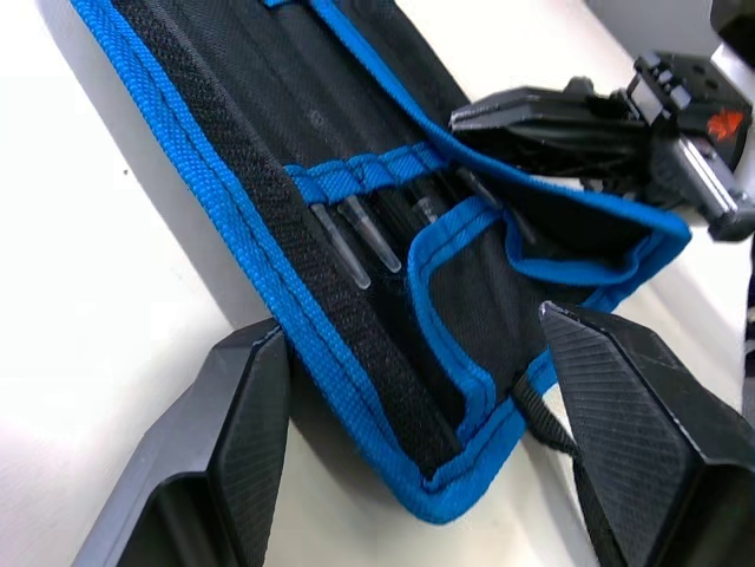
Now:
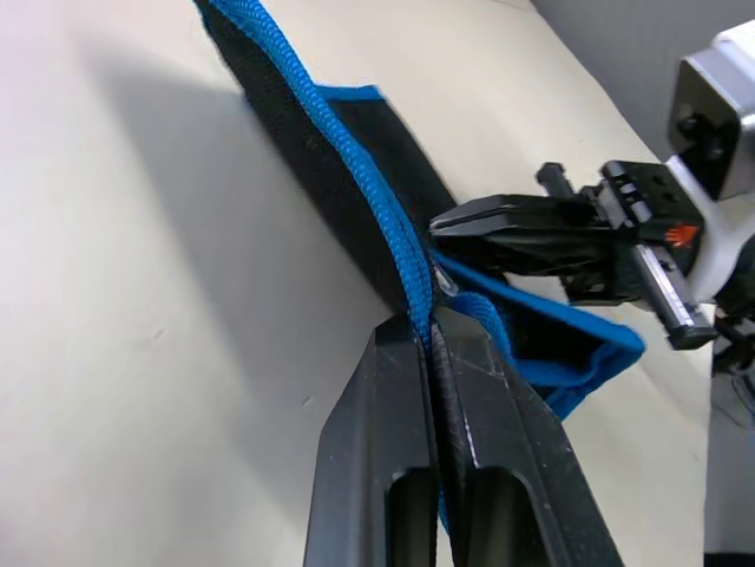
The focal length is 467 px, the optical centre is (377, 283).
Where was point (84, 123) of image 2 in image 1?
out of view
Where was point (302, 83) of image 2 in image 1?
out of view
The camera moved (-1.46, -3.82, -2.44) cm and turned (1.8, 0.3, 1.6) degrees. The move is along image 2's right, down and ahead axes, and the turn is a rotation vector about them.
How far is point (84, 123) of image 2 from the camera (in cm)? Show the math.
Match in image 1: out of view, so can't triangulate
Depth by eye ≈ 15.2 cm
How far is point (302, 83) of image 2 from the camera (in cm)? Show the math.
Match in image 1: out of view, so can't triangulate
Depth by eye ≈ 10.8 cm
